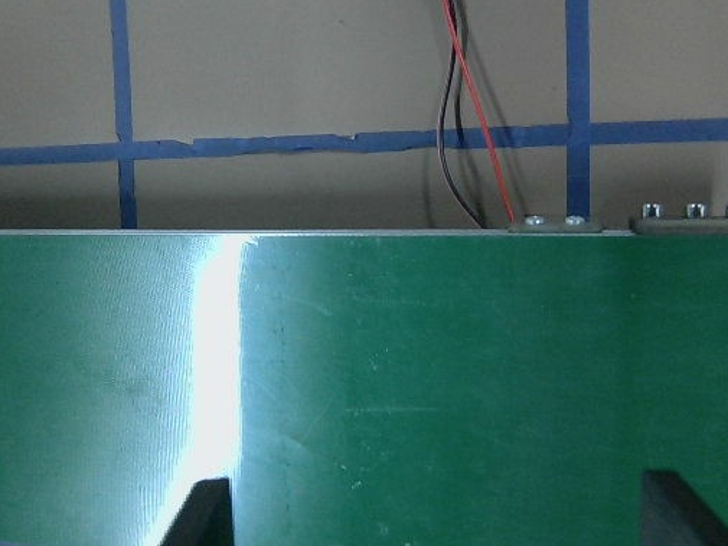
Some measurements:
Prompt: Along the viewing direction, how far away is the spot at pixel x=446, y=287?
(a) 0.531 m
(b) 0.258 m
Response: (b)

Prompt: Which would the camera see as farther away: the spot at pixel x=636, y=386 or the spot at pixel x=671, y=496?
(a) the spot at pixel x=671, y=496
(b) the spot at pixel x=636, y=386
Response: (b)

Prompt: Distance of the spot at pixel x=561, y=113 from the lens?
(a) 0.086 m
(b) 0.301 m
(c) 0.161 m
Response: (b)

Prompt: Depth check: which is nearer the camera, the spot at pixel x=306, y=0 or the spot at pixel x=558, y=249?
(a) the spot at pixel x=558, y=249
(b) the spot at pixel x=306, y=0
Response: (a)

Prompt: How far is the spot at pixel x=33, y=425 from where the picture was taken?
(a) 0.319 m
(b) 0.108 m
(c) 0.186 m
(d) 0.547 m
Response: (a)

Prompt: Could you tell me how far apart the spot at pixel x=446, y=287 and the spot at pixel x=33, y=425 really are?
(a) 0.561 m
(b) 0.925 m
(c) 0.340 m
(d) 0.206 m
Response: (d)

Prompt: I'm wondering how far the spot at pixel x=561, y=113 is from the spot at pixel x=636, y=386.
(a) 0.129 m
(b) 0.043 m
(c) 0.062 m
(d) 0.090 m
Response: (a)

